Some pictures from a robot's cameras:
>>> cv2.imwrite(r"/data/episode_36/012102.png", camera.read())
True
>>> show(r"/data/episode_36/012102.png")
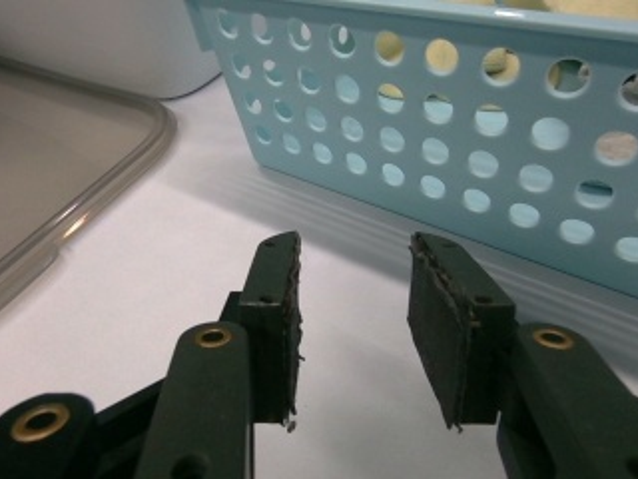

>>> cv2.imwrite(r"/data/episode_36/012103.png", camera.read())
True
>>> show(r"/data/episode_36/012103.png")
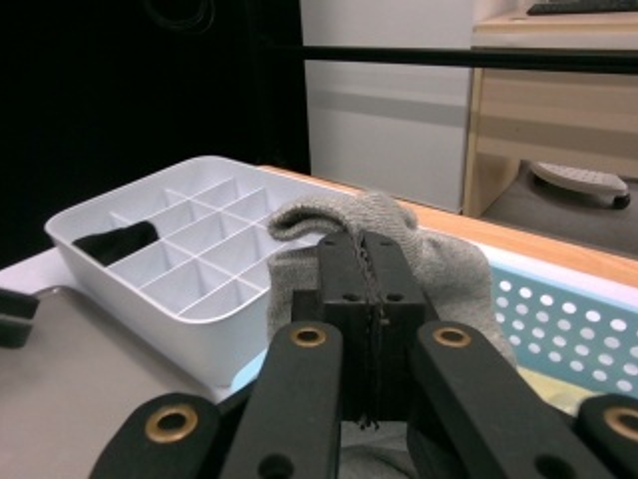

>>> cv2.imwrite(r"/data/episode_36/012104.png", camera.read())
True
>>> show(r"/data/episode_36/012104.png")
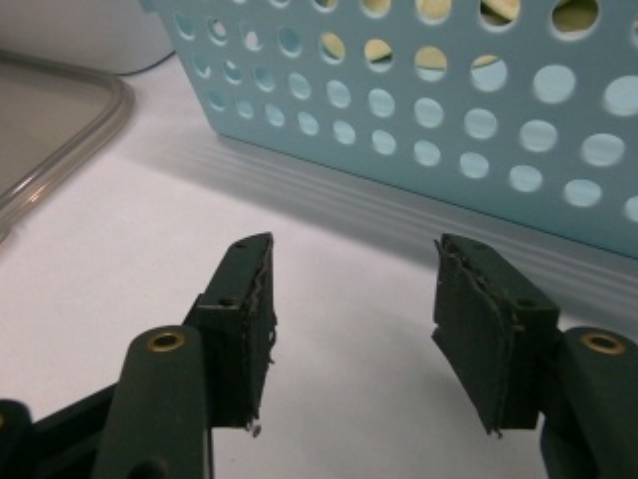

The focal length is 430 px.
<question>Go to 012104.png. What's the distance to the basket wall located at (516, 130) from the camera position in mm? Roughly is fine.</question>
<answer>114 millimetres from the camera.</answer>
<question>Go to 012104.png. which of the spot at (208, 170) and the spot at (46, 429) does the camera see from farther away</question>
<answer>It's the spot at (208, 170).</answer>
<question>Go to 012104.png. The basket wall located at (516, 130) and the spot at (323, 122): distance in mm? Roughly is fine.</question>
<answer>I get 64 millimetres.</answer>
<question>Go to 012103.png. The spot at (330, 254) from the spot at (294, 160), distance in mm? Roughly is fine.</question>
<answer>Best guess: 1767 millimetres.</answer>
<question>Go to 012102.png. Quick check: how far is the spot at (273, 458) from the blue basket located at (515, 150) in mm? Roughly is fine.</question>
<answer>Just about 107 millimetres.</answer>
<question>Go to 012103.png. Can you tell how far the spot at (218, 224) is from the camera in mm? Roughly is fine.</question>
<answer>I'd say 518 millimetres.</answer>
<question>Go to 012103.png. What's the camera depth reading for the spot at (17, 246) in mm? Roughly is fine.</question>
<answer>Estimated at 1145 millimetres.</answer>
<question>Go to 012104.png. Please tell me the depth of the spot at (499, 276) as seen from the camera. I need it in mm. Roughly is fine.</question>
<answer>I'd estimate 76 millimetres.</answer>
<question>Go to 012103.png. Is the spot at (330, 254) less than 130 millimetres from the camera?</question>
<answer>Yes.</answer>
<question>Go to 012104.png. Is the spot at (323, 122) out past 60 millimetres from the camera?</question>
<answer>Yes.</answer>
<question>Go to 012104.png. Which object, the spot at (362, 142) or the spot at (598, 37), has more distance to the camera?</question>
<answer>The spot at (362, 142) is further.</answer>
